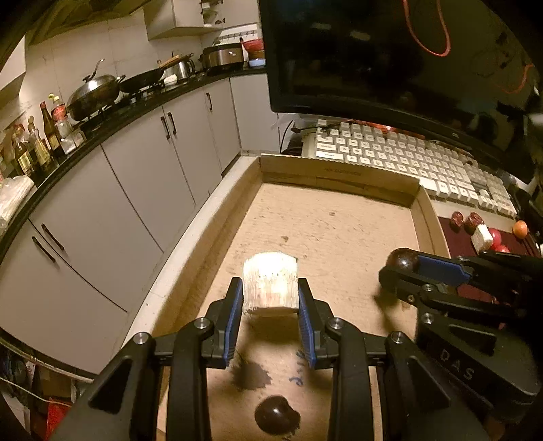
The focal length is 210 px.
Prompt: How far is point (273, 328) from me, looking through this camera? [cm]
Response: 14.1 centimetres

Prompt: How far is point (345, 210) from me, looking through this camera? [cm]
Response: 21.8 centimetres

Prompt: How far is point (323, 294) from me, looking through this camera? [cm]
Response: 15.5 centimetres

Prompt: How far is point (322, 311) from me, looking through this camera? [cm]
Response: 9.0 centimetres

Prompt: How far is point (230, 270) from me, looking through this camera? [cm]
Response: 17.8 centimetres

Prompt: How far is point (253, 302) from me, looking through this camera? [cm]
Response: 10.1 centimetres

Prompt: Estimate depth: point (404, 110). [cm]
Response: 26.1 centimetres

